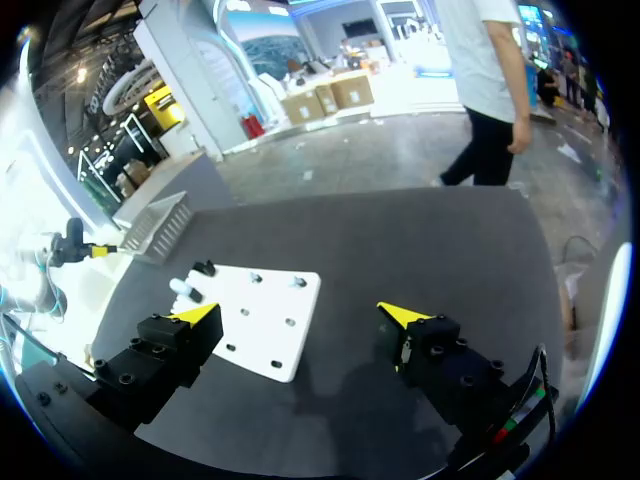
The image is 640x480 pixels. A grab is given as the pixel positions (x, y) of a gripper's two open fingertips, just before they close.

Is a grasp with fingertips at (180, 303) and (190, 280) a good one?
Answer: Yes

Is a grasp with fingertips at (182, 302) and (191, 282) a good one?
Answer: Yes

